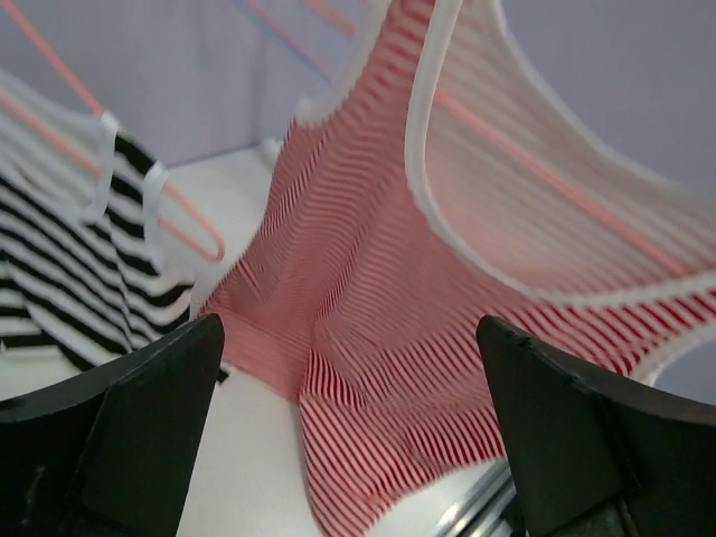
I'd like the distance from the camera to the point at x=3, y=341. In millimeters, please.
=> 518 millimeters.
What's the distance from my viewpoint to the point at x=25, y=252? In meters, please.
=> 0.475 meters.
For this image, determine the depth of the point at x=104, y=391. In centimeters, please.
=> 8.3 centimeters.
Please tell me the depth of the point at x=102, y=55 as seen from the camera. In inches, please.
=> 21.8 inches.
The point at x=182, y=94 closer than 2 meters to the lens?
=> Yes.
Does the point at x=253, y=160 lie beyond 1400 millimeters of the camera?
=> No.
